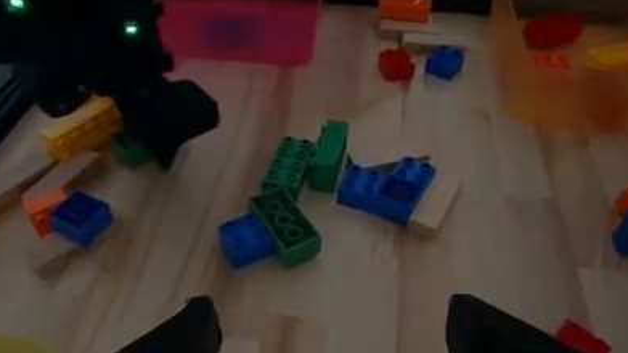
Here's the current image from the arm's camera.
After the wrist spins the camera half a turn around its viewing axis, where would the plain wooden block at 428,215 be relative to the blue brick at 246,239: right or left?
left

Tap the plain wooden block at 428,215 on its side nearest the blue brick at 246,239. Does it scoot right or left as the camera sees it?
right

